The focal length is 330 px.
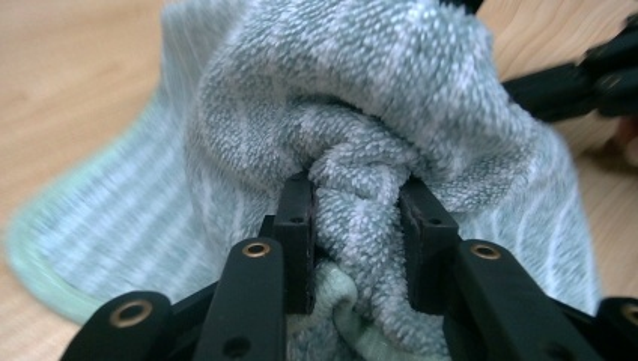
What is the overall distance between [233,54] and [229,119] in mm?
19

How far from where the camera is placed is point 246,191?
10.7 centimetres

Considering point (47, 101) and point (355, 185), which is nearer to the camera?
point (355, 185)

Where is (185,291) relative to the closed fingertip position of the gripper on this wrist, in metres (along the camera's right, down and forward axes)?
(-0.057, 0.032, 0.003)

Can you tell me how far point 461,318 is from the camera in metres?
0.070

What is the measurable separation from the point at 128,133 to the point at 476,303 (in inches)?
6.57

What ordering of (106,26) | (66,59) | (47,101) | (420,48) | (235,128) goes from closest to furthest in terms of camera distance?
(420,48) < (235,128) < (47,101) < (66,59) < (106,26)

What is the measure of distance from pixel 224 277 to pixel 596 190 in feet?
0.629

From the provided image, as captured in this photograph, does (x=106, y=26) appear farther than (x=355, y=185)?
Yes

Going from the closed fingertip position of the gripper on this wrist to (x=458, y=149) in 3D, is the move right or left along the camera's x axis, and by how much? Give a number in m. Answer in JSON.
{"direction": "right", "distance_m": 0.028}

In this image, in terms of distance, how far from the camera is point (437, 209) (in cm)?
8.1

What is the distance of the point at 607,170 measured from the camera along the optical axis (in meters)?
0.175

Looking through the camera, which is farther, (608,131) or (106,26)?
(106,26)

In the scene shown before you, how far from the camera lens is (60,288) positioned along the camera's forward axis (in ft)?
0.374

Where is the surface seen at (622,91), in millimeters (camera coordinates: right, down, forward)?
(137, -41, 147)

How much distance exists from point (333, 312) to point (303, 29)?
0.236ft

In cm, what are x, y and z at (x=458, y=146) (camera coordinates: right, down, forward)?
(3.7, -0.9, 8.7)

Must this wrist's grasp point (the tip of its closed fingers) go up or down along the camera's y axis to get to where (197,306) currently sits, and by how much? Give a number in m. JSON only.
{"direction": "down", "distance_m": 0.018}

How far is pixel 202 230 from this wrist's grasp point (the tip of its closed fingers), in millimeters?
54

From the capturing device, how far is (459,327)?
2.74 inches

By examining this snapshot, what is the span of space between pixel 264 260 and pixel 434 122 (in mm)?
58

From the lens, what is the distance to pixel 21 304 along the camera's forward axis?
0.360 ft

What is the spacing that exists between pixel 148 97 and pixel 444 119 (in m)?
0.162

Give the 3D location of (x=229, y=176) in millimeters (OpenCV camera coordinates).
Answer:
(-30, -1, 108)

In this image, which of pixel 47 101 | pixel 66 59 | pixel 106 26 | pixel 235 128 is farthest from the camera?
pixel 106 26

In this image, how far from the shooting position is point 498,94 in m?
0.080

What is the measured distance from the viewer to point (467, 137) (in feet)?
0.276
